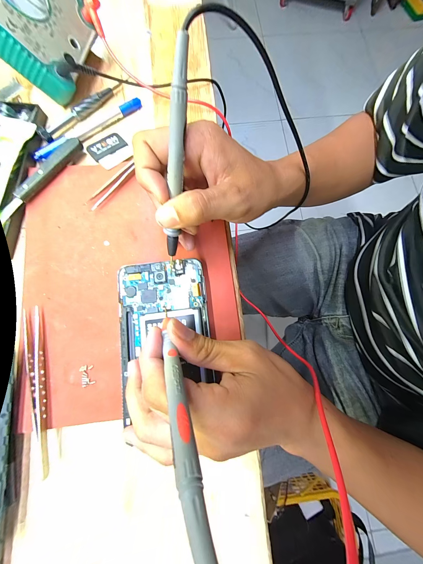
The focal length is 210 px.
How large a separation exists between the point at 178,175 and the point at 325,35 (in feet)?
6.716

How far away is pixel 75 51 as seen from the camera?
229mm

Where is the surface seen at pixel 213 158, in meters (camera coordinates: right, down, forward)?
(0.002, -0.084, 0.145)

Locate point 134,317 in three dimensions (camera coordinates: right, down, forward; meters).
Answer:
(-0.068, 0.031, 0.188)

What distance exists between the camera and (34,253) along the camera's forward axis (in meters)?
0.205

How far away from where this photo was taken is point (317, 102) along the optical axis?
60.35 inches

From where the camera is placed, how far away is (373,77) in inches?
58.92

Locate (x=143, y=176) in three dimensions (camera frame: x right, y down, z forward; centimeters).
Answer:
(-4.6, -7.1, 14.3)

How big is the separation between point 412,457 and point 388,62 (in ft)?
7.712

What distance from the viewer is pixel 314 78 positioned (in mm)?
1455

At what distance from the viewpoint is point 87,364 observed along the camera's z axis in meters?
0.184

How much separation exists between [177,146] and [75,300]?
0.158 meters

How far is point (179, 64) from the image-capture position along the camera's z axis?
112mm

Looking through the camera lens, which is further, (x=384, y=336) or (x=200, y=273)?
(x=384, y=336)

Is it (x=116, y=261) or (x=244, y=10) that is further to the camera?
(x=244, y=10)

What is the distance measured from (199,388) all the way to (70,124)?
30.8 centimetres

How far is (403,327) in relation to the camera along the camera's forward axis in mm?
248

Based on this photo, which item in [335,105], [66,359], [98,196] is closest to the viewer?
[66,359]

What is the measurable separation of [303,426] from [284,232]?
29.4 centimetres

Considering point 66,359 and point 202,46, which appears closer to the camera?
point 66,359

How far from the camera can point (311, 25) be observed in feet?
4.339

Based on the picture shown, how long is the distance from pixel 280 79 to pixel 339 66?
42.4cm

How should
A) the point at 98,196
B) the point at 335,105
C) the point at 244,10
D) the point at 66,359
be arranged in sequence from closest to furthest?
the point at 66,359
the point at 98,196
the point at 244,10
the point at 335,105
